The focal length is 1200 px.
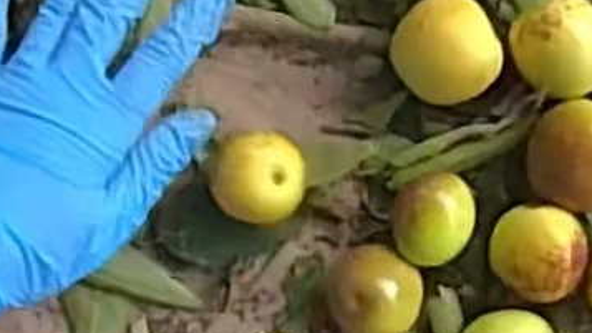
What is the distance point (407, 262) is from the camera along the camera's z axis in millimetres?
453

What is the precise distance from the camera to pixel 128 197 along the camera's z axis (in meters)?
0.435

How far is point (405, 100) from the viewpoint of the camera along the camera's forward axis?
466 millimetres

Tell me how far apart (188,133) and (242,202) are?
3.3cm

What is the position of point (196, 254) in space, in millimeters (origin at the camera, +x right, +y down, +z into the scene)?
(-39, 35, 476)

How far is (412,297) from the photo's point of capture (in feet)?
1.489

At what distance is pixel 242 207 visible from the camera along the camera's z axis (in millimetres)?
449

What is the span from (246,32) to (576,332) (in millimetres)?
176

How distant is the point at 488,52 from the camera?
44.1 cm

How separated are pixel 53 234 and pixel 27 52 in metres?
0.072

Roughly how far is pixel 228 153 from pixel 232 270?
0.055 metres

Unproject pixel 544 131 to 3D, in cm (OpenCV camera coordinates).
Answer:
(9.3, -1.3, 44.6)

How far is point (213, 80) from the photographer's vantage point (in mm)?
481

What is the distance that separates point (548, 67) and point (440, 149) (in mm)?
52

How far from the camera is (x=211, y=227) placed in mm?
475

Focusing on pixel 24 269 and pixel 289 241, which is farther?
pixel 289 241

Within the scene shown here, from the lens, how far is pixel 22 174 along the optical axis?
1.376 ft

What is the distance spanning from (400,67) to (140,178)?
0.106m

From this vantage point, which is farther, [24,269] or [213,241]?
[213,241]

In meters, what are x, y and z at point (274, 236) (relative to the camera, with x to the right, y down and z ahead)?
(-0.009, 0.028, 0.477)
